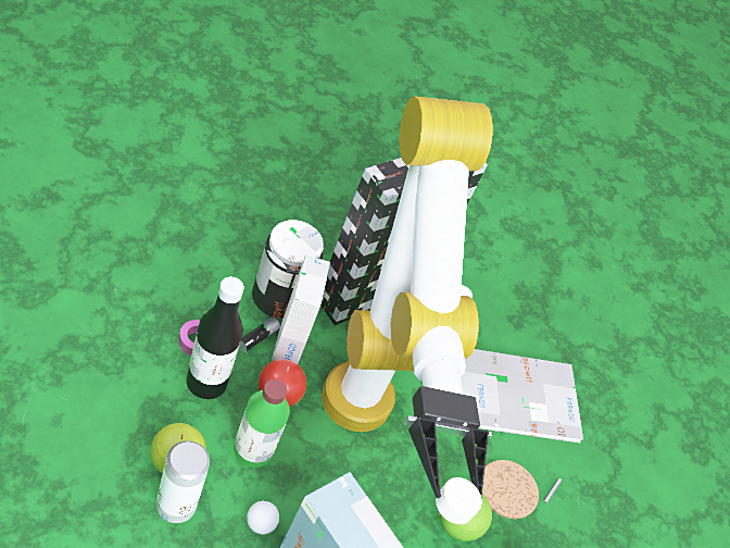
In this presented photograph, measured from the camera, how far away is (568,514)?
1.46 m

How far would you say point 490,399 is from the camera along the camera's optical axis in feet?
5.04

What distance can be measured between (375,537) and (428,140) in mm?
454

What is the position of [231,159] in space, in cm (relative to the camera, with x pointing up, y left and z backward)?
(20.0, 23.2, -172.3)

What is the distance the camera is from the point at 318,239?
146.4 centimetres

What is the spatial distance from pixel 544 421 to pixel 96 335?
2.267 ft

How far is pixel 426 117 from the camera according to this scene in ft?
3.74

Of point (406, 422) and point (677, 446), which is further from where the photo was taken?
point (677, 446)

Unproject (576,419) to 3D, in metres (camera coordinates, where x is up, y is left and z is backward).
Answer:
(-0.226, -0.330, -1.558)

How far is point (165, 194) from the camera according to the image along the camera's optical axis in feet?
5.36

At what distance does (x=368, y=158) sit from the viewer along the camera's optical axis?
5.957 ft

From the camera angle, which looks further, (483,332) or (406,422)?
(483,332)

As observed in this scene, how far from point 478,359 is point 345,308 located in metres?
0.23

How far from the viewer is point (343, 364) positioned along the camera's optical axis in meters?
1.48

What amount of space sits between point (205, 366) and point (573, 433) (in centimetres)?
58.2

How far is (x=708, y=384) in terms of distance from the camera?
1692 mm

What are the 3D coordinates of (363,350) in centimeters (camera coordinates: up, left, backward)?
(-10.1, 0.2, -131.1)

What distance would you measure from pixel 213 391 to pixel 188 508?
0.20m

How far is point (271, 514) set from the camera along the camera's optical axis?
1290 mm

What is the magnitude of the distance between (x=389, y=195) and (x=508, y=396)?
0.41m
